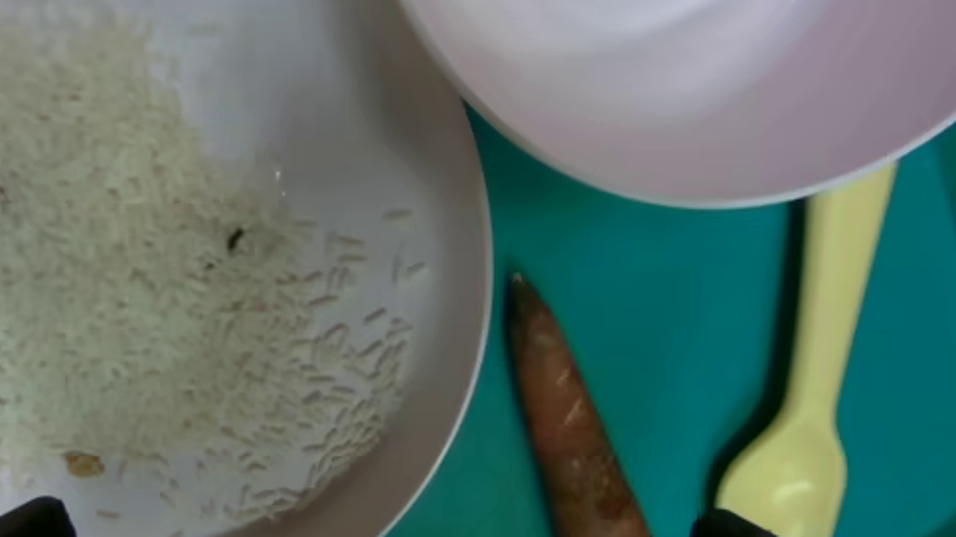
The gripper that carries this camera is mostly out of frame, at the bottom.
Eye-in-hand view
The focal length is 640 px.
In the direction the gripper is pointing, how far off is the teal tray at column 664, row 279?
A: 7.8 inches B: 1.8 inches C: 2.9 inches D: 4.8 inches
C
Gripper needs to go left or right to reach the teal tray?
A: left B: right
B
